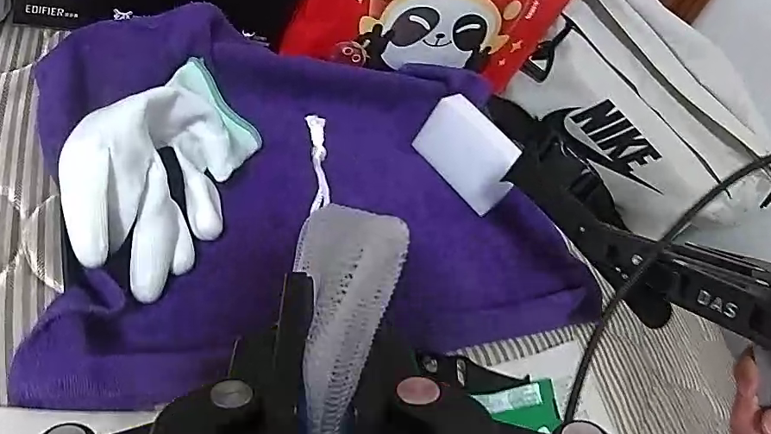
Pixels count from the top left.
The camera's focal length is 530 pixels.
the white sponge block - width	56 mm
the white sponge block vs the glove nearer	the glove
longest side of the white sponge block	83 mm
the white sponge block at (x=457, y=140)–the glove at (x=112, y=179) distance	258 mm
